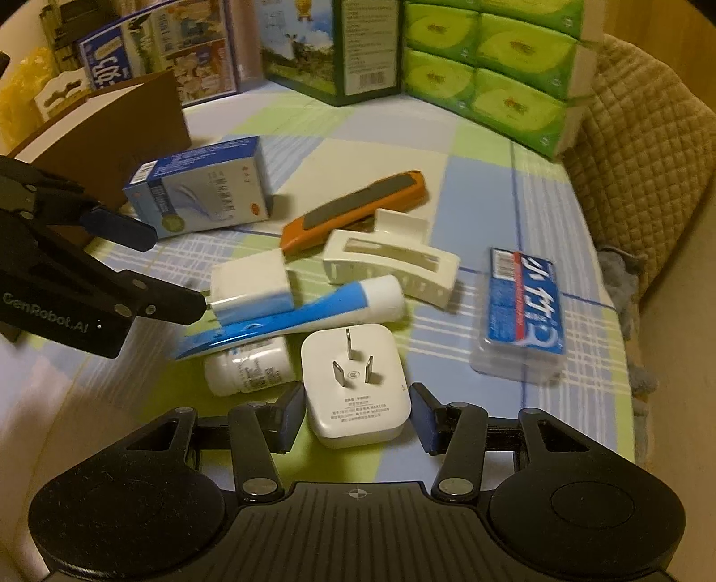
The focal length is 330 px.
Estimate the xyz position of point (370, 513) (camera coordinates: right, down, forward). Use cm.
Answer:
(0.2, 3.6, 5.1)

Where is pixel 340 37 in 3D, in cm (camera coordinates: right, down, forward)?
(-2.1, -35.4, 33.0)

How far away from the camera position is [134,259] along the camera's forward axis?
0.824ft

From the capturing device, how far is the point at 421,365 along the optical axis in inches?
7.55

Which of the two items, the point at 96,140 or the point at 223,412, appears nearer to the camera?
the point at 223,412

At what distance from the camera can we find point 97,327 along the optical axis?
0.09m

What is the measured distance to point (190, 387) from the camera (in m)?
0.18

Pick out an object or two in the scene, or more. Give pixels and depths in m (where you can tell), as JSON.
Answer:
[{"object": "brown cardboard box", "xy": [112, 134], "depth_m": 0.248}, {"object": "quilted cushion", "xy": [645, 143]}, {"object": "white three-pin plug adapter", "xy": [355, 381], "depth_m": 0.137}, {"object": "small white bottle", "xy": [249, 369], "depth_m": 0.168}]

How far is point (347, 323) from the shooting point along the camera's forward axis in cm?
18.5

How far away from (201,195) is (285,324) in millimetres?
142

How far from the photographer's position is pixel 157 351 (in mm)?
197

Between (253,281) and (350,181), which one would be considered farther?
(350,181)

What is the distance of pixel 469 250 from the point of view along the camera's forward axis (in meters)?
0.25

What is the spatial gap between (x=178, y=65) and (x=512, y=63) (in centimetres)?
52.2

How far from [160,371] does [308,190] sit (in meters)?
0.20

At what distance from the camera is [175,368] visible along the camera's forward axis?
19.0 centimetres

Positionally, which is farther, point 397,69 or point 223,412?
point 397,69

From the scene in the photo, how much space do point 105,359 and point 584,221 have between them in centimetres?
43.7
